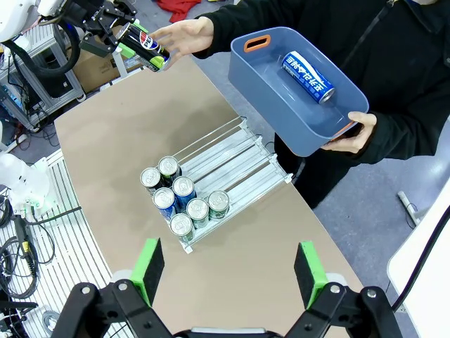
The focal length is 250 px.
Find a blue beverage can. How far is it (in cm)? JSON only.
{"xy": [163, 196], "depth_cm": 57.7}
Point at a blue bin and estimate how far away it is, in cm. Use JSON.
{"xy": [252, 68], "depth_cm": 46.0}
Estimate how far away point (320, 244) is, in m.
0.692
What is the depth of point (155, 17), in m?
2.303
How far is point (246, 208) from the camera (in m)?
0.723
